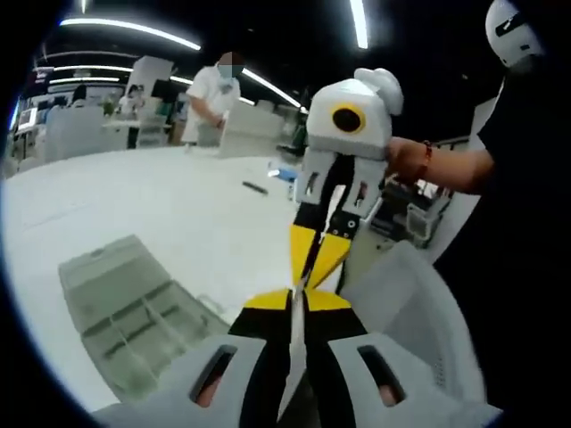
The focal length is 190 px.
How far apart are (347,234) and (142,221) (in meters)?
0.417

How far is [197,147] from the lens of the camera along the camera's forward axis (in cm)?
122.9

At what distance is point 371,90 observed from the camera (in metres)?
0.123

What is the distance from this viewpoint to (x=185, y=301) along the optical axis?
0.566ft

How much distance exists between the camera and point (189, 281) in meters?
0.250

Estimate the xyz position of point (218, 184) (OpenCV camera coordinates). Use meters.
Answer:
(-0.283, -0.089, 0.666)

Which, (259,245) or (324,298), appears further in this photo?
(259,245)

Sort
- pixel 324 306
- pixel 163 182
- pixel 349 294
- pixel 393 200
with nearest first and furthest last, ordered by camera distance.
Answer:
pixel 324 306, pixel 349 294, pixel 163 182, pixel 393 200

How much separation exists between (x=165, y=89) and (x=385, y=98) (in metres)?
4.040

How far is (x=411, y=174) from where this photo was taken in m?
0.223

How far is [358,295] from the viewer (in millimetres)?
285

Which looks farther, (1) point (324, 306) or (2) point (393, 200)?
(2) point (393, 200)

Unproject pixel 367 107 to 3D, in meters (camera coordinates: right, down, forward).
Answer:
(0.054, -0.074, 0.119)

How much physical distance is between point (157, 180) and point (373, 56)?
3.662 metres

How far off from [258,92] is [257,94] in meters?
0.055

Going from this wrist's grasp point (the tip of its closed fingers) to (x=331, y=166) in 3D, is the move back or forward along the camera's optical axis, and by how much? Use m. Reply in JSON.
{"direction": "forward", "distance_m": 0.043}

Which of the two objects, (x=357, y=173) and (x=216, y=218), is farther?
(x=216, y=218)

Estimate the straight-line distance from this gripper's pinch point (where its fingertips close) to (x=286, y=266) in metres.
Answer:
0.253

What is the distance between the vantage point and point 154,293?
16.0cm

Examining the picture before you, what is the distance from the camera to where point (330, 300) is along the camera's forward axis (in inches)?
3.50

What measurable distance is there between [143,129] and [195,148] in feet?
6.051

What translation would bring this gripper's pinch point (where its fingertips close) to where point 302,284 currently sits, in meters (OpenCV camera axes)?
(0.008, 0.005, 0.005)

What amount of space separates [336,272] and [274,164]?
984mm

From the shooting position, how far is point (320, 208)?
0.508 ft

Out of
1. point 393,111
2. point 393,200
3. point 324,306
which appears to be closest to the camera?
point 324,306

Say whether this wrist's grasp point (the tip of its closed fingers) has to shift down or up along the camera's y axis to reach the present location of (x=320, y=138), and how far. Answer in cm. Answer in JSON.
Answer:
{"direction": "up", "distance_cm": 11.3}

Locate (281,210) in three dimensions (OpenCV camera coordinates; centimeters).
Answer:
(-4.0, 0.9, 61.7)
